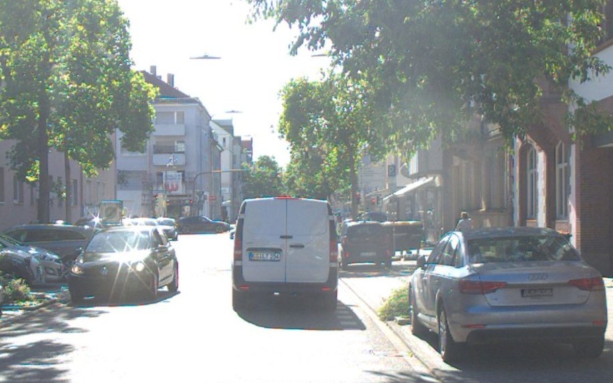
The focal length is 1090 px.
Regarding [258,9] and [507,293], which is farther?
[258,9]

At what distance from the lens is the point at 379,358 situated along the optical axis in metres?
12.5

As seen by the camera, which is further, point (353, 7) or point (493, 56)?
point (353, 7)

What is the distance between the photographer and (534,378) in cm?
1075

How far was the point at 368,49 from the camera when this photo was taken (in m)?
16.4

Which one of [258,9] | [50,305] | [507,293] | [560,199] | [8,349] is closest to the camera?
[507,293]

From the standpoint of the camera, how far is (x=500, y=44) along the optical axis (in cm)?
1680

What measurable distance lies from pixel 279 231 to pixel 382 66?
123 inches

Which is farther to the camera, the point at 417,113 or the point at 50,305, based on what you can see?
the point at 50,305

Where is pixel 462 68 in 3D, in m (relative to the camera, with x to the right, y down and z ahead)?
(2.32, -1.75, 16.35)

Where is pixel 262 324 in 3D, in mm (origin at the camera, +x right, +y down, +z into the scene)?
(-655, 1881, 16108)

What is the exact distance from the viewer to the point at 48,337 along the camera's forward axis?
48.5 feet

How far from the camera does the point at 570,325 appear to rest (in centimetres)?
1155

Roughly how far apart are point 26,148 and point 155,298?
20467mm

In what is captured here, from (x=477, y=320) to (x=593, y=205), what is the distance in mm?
16562

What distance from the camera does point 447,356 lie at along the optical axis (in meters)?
12.5

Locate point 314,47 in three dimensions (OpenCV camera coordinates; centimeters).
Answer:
(12, -214, 1702)

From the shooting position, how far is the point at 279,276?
59.4ft

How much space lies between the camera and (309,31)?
16721mm

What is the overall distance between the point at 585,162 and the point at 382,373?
17347mm

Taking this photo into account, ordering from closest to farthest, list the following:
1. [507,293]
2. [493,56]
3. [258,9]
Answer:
[507,293] → [493,56] → [258,9]

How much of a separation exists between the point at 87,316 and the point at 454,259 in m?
7.35

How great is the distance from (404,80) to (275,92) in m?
25.0
